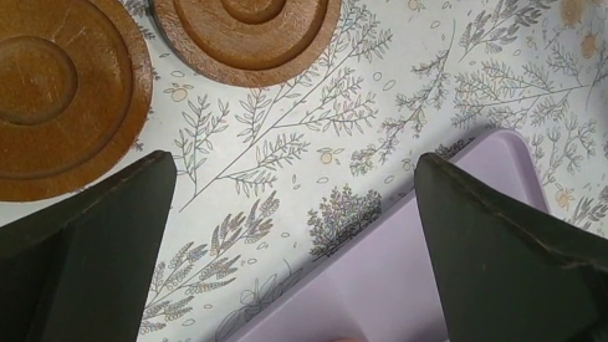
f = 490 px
Operator: Find the left/right offset of the lavender tray @ column 372, row 295 relative to the tips of the gripper.
1: right: 4.9 cm
2: left: 4.9 cm
Robot: 1: right: 4.9 cm
Operator: How far does the coaster @ column 30, row 77 sit to either side of the jaws?
1: left: 12.2 cm
2: right: 12.2 cm
Robot: 1: left: 12.2 cm
Operator: How far in the gripper's pointing direction does the coaster @ column 30, row 77 lie beyond the fingertips?
1: 1.6 cm
2: 3.2 cm
3: 6.7 cm
4: 14.0 cm
Robot: 3: 6.7 cm
